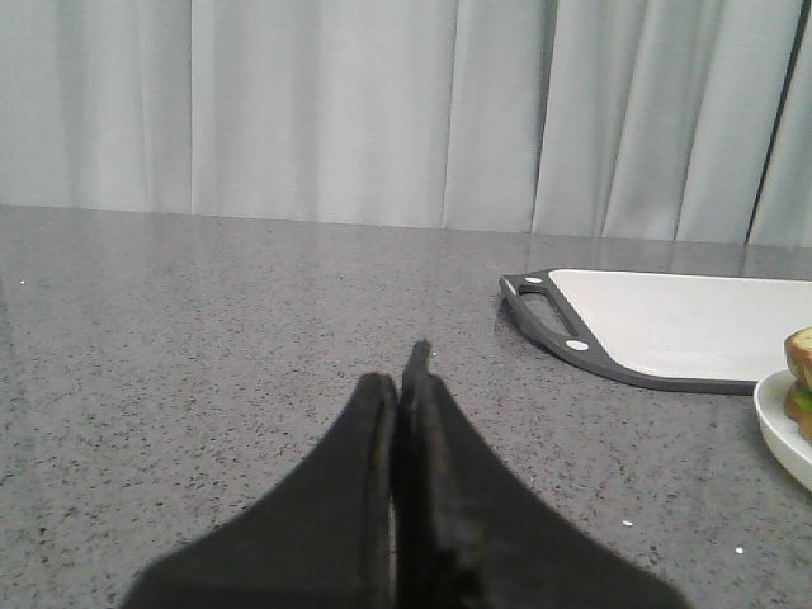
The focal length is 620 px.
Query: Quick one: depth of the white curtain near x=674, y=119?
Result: About 761 mm.
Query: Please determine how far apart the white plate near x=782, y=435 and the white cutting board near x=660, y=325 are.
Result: About 155 mm.
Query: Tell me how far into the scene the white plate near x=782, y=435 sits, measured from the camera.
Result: About 338 mm.
